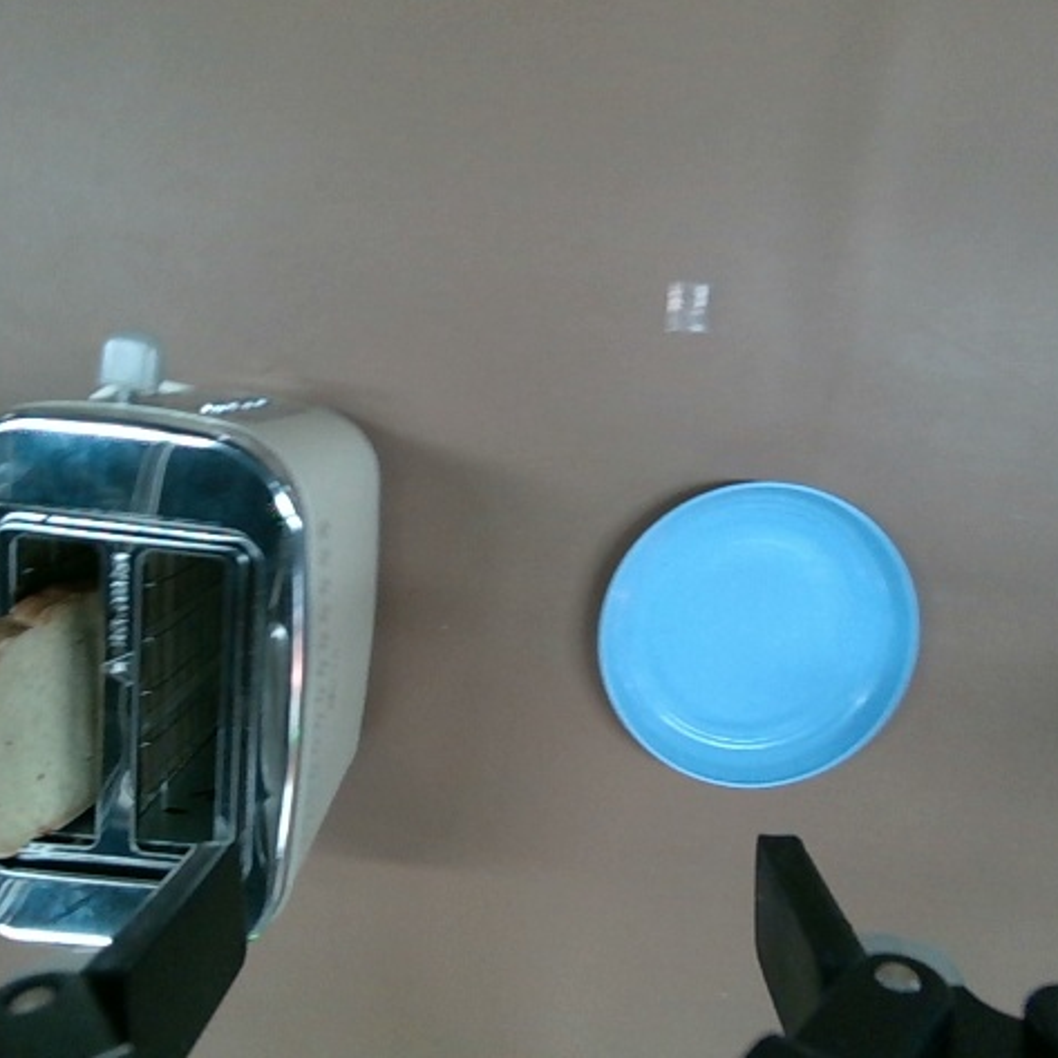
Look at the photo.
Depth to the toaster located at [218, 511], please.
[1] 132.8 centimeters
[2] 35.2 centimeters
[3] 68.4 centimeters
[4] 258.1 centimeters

[2] 35.2 centimeters

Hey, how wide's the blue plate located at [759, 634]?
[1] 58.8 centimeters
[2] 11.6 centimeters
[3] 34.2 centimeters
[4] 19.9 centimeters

[4] 19.9 centimeters

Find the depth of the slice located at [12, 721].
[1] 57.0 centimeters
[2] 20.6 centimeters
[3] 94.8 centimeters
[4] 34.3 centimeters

[4] 34.3 centimeters

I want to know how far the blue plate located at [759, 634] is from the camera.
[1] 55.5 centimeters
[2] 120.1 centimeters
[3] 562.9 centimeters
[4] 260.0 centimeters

[1] 55.5 centimeters

